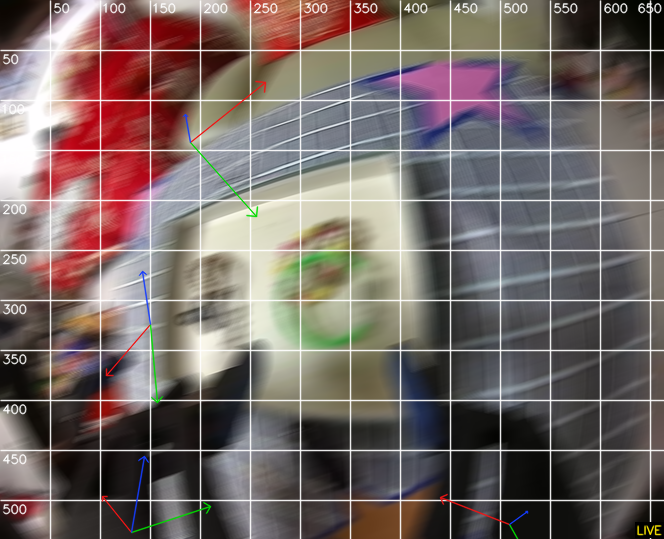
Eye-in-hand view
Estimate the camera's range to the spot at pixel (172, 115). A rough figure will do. 587 mm
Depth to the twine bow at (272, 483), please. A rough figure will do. 199 mm
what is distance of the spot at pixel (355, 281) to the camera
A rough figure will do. 212 mm
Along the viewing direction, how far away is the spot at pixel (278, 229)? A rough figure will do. 254 mm
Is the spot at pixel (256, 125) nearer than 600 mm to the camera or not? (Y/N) Y
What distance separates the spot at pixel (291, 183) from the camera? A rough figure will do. 237 mm
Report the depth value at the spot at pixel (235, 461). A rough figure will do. 222 mm
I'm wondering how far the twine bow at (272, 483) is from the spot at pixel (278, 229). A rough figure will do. 267 mm
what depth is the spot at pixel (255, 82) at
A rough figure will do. 553 mm
